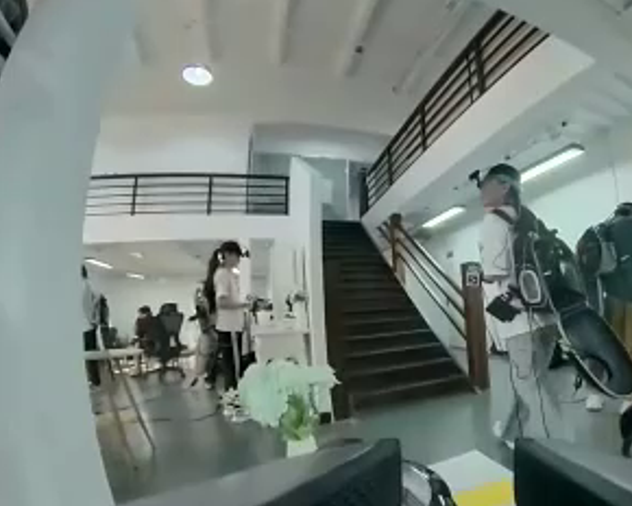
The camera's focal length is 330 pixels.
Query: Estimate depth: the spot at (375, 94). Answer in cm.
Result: 714 centimetres or so.
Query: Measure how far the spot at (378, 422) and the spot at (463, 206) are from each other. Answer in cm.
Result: It comes to 327 centimetres.
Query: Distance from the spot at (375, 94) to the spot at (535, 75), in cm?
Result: That's roughly 564 centimetres.
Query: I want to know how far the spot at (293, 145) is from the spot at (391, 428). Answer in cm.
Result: My estimate is 658 centimetres.
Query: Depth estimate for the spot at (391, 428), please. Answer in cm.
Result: Roughly 223 centimetres.
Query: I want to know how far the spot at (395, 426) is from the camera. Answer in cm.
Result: The spot at (395, 426) sits about 226 centimetres away.
